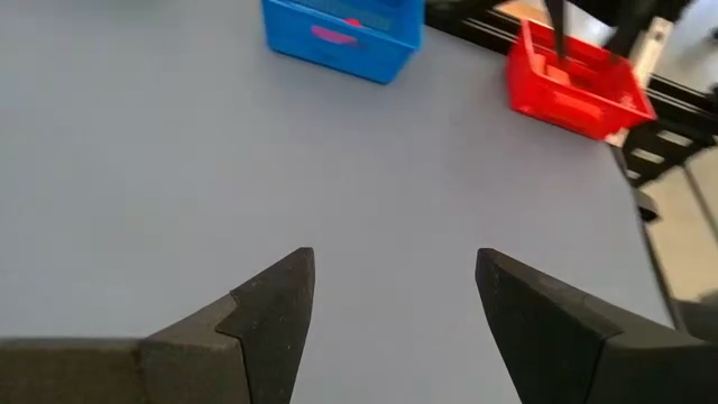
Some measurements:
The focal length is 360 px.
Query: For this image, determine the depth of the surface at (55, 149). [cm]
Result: 24.2 cm.
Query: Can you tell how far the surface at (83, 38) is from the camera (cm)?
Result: 29.8 cm.
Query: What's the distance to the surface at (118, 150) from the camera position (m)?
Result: 0.255 m.
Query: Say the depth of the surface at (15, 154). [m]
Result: 0.233 m.
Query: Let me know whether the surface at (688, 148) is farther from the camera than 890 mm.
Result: No.
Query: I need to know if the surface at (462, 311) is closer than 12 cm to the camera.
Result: No.
